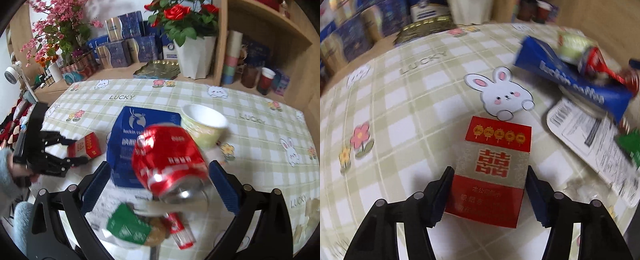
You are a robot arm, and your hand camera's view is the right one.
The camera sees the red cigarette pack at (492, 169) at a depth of 4.1 in.
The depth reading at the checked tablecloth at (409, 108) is 6.4 in.
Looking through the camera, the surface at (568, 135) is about 4.8 in away.
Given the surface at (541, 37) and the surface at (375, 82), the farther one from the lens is the surface at (541, 37).
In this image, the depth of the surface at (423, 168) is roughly 5.0 in.
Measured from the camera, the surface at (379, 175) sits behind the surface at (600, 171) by 1.0 in.
